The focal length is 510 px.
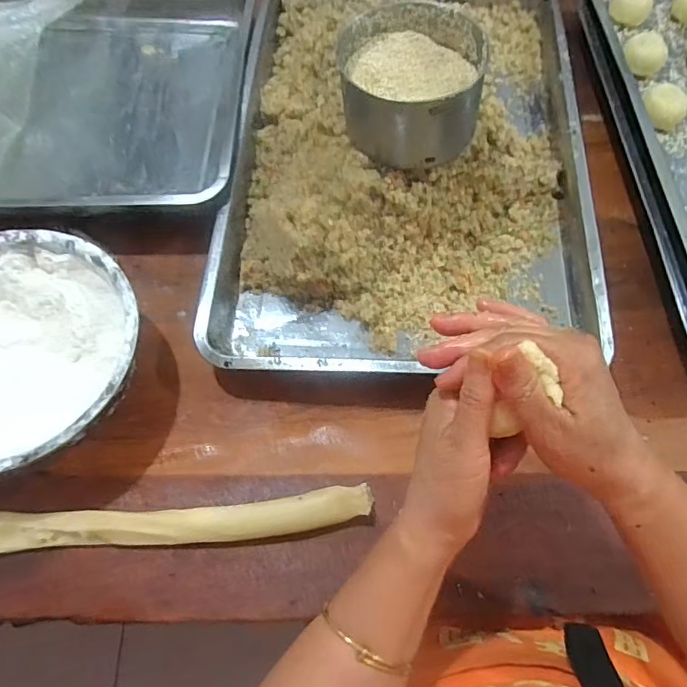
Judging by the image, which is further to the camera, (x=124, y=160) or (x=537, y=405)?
(x=124, y=160)

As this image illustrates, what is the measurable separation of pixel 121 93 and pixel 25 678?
1057 millimetres

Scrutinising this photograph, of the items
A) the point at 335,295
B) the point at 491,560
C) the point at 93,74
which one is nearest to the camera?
the point at 491,560

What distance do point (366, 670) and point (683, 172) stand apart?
0.604 meters

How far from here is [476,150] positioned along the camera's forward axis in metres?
0.529

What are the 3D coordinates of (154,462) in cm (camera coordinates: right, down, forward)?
(-17.3, 11.1, 48.0)

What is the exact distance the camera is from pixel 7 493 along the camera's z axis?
47.5 cm

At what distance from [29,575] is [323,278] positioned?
14.41 inches

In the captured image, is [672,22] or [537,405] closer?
[537,405]

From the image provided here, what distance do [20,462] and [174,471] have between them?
120mm

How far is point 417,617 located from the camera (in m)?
0.297

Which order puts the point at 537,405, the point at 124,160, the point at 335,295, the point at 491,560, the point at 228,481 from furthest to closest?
the point at 124,160
the point at 335,295
the point at 228,481
the point at 491,560
the point at 537,405

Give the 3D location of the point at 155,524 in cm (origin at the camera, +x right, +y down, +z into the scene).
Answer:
(-16.0, 15.6, 44.2)

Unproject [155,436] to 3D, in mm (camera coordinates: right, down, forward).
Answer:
(-175, 89, 490)

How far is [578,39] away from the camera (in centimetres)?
66.7

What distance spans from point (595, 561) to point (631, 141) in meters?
0.457

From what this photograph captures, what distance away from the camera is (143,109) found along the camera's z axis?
0.676 meters

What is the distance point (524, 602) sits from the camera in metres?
0.413

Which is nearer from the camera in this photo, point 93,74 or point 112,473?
point 112,473

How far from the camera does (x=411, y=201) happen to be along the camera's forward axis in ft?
1.675

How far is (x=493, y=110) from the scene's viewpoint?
639mm

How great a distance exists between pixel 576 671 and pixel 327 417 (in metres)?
0.289

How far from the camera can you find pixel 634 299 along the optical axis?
0.526 meters
